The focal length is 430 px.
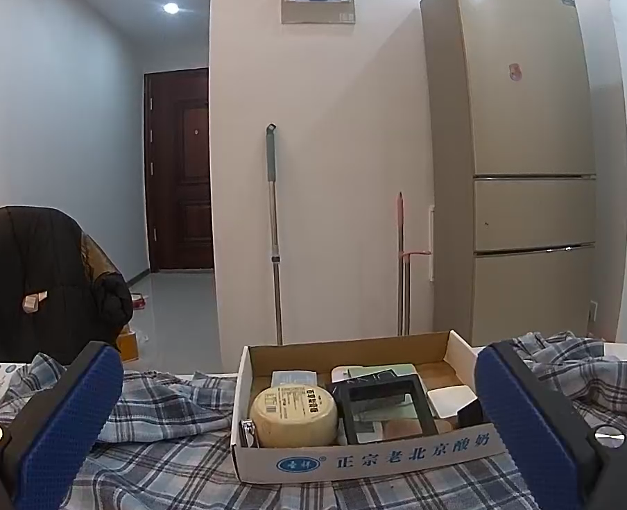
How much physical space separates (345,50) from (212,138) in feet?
2.23

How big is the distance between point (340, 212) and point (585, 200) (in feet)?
3.22

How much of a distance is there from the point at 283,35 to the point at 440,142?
802mm

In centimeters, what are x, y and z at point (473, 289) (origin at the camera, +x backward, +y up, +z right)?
(-136.3, -12.0, 53.6)

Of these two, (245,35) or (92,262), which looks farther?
(245,35)

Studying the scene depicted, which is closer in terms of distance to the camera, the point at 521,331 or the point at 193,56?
the point at 521,331

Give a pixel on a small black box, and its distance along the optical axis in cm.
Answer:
(470, 418), 32.1 cm

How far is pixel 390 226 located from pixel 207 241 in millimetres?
2929

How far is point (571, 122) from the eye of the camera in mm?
1251

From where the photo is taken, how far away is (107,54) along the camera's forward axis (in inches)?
122.00

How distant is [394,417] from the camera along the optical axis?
357mm

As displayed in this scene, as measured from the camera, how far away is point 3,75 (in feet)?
5.69

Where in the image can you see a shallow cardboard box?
[369,461]

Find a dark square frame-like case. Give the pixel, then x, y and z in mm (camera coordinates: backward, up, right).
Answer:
[387, 407], at (-366, -139, 67)

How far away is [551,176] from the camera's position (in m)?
1.28

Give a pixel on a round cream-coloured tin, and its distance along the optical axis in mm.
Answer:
(294, 415), 316 mm

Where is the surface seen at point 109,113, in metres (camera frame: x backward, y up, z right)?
(-3.305, 1.224, -1.796)

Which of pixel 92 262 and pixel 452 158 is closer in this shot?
pixel 92 262

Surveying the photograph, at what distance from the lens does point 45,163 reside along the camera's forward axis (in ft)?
7.55

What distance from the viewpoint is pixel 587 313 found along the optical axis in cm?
138.8

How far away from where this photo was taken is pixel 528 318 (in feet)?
4.51
